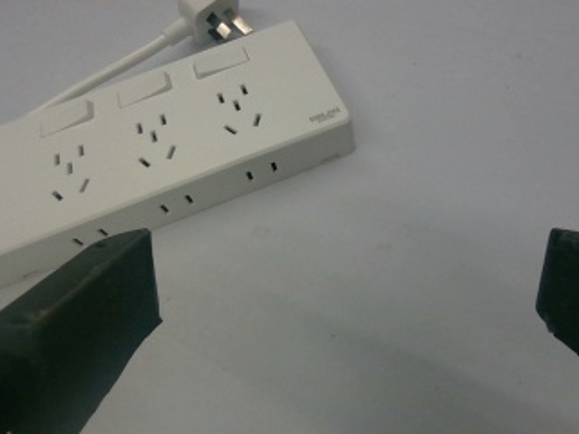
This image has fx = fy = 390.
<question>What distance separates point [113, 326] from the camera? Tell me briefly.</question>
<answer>Point [113, 326] is at a depth of 8 centimeters.</answer>
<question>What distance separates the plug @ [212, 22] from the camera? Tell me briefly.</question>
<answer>The plug @ [212, 22] is at a depth of 24 centimeters.</answer>
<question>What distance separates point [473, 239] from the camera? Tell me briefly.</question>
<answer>Point [473, 239] is at a depth of 17 centimeters.</answer>
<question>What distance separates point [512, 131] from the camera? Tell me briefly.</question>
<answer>Point [512, 131] is at a depth of 19 centimeters.</answer>
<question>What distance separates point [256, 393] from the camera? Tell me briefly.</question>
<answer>Point [256, 393] is at a depth of 15 centimeters.</answer>
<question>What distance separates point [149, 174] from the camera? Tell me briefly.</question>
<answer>Point [149, 174] is at a depth of 18 centimeters.</answer>
